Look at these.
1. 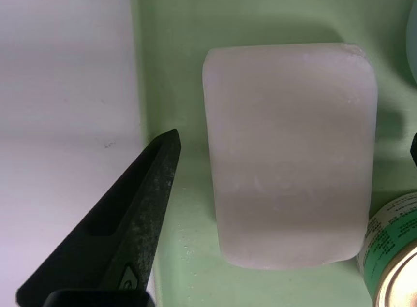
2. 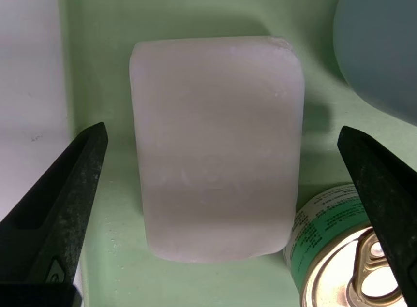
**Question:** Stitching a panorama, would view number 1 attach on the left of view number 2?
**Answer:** yes

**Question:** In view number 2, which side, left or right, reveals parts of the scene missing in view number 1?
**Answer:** right

